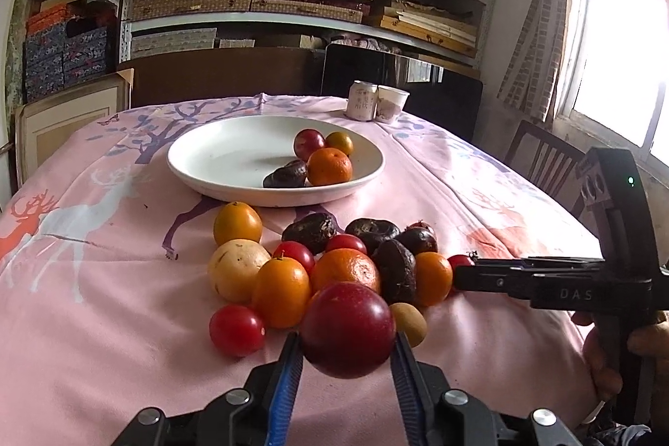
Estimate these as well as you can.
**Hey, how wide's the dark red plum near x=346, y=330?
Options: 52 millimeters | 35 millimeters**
35 millimeters

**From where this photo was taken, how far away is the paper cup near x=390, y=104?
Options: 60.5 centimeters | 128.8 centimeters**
60.5 centimeters

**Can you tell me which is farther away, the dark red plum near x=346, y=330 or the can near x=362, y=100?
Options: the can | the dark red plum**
the can

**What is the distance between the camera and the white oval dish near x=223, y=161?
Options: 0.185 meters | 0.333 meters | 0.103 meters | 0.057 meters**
0.333 meters

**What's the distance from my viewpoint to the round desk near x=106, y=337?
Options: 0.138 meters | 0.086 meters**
0.138 meters

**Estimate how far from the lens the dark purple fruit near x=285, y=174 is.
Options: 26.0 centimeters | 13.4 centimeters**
26.0 centimeters

